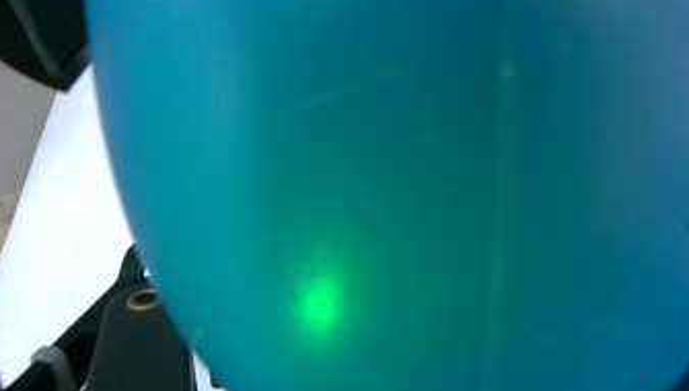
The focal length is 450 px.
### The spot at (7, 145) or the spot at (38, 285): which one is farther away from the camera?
The spot at (7, 145)

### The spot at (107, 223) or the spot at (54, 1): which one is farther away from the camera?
The spot at (107, 223)

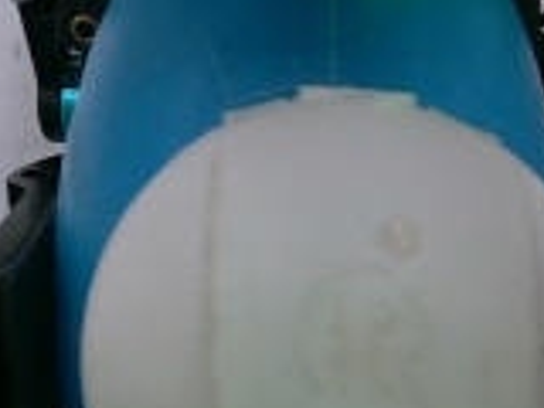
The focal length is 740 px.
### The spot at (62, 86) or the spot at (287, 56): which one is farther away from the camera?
The spot at (62, 86)

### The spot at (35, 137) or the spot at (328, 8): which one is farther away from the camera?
The spot at (35, 137)

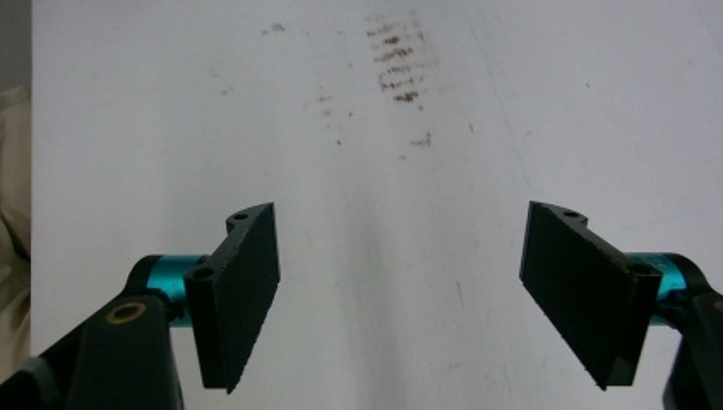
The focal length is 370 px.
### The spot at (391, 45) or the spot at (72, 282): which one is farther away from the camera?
The spot at (391, 45)

